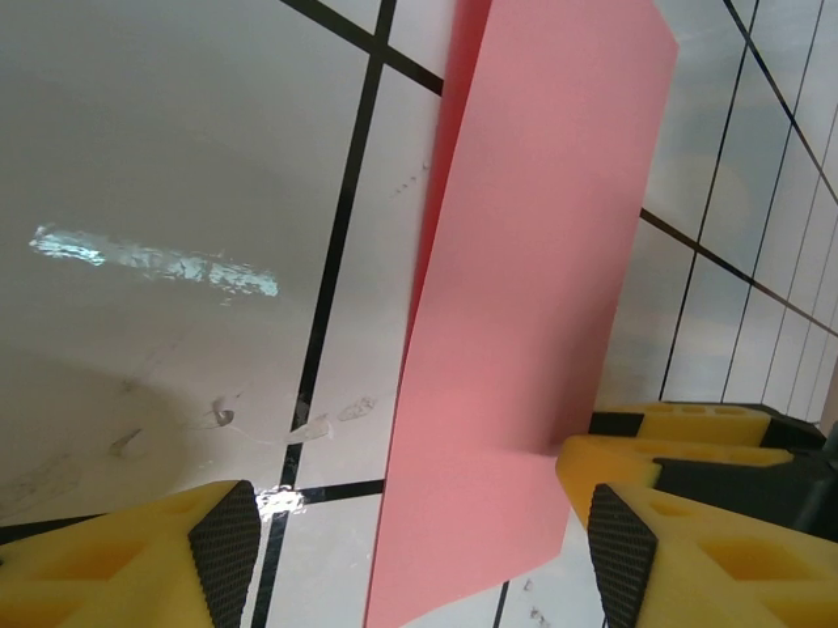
Carrying the faint white scuff at 54,242 to the pink paper at 563,114 means a horizontal move to the right in the frame.
Pushing the pink paper at 563,114 to the faint white scuff at 54,242 moves it, in depth from the camera, closer
The faint white scuff at 54,242 is the target; the vertical direction the pink paper at 563,114 needs to travel in the image is down.
